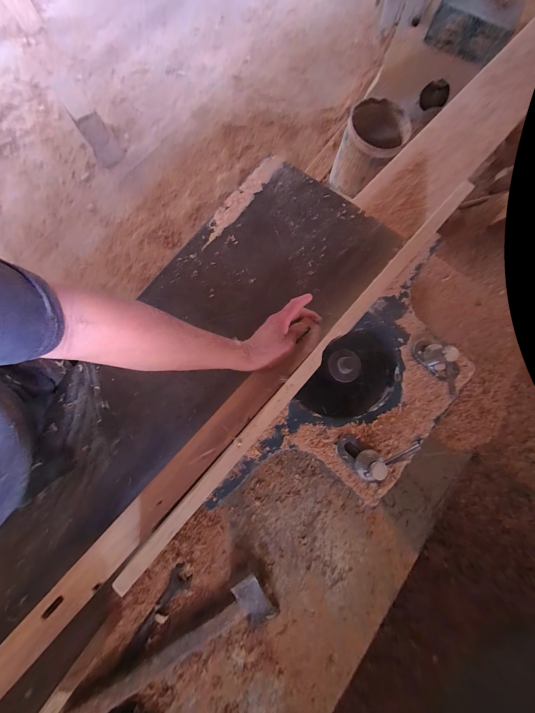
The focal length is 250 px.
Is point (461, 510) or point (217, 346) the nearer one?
point (217, 346)

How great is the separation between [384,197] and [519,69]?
550 mm

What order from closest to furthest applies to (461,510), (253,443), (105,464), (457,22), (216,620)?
(253,443), (216,620), (105,464), (461,510), (457,22)

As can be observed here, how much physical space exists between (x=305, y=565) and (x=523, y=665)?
0.823 meters

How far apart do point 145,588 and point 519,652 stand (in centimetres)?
101.9

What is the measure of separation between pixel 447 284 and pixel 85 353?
0.640m

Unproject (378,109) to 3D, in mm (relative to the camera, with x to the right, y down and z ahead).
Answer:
(531, -1189, 1198)

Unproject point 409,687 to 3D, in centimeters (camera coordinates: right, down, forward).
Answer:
(47.3, 110.4, 83.1)

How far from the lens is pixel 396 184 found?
0.565 metres

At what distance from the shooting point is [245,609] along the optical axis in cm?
37.2

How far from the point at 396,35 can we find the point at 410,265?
1749mm

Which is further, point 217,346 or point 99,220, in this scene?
point 99,220

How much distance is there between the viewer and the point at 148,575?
1.281ft

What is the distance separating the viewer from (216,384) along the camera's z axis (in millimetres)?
470

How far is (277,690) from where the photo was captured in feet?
1.227

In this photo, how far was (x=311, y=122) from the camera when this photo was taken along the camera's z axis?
165.5 centimetres

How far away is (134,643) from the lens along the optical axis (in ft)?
1.234

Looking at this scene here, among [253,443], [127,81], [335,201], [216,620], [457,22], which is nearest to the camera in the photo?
[253,443]

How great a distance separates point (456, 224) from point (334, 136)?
89.5cm

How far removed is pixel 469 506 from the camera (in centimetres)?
74.8

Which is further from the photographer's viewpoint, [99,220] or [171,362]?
[99,220]

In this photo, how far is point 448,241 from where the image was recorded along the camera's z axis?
1.475 m

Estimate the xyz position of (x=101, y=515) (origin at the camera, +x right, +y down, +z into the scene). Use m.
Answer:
(-0.278, 0.266, 0.417)
